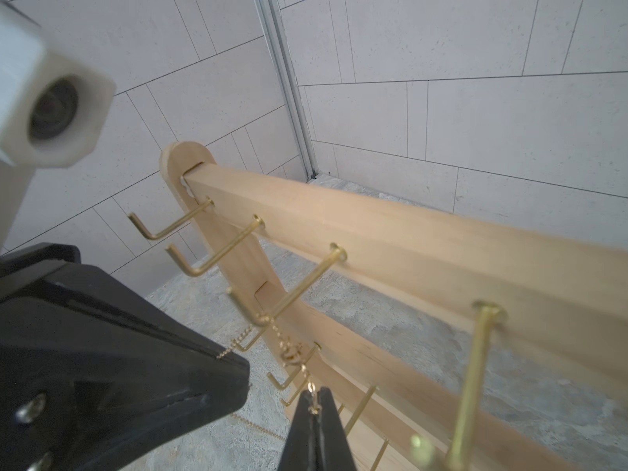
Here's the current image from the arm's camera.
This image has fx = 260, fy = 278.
Left or right of the gripper: the pale wooden stand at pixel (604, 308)?
A. right
B. left
A
